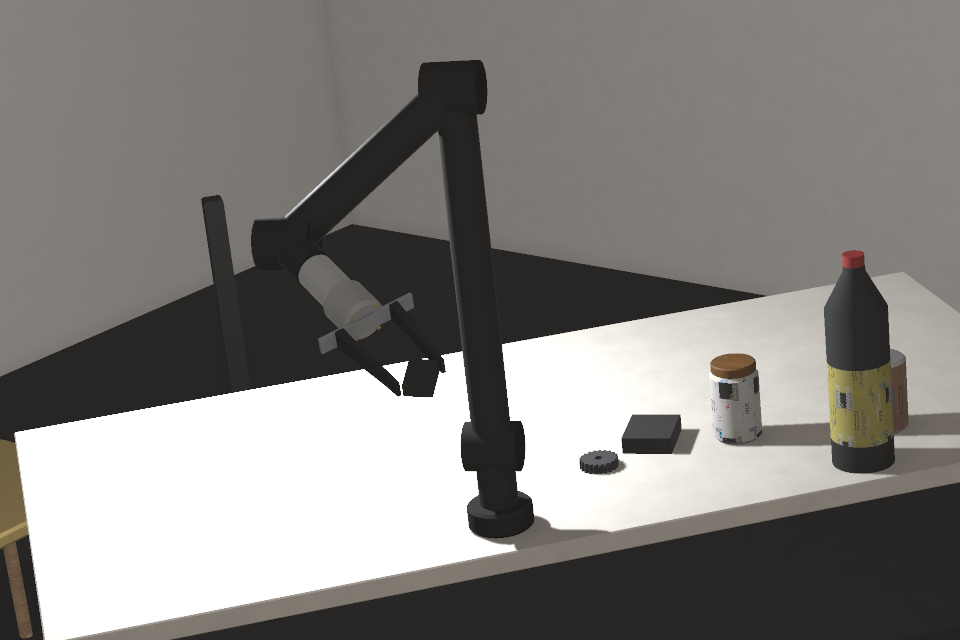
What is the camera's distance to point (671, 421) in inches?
137.67

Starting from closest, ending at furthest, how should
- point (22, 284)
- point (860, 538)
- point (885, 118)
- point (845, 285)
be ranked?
point (845, 285), point (860, 538), point (885, 118), point (22, 284)

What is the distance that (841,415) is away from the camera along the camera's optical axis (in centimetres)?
330.2

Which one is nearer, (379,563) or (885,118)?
(379,563)

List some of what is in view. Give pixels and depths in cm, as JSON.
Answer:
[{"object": "box", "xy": [651, 434], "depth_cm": 345.9}, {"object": "jar", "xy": [735, 399], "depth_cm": 342.6}]

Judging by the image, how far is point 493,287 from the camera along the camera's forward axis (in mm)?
3145

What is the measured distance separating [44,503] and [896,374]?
1.26 metres

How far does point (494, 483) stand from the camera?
3231mm

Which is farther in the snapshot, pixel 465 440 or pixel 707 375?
pixel 707 375

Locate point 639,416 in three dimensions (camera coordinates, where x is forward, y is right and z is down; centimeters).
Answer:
(352.7, 23.7, 14.4)

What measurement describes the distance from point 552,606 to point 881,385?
1888 millimetres

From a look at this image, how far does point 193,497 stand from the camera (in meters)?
3.48

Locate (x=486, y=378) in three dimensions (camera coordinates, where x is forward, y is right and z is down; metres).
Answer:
(3.176, 0.009, 0.078)

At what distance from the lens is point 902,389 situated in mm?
3418

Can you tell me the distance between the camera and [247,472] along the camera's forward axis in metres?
3.54

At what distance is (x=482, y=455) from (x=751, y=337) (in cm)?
79.6

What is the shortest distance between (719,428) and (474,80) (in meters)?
0.73

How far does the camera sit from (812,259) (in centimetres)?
656.2
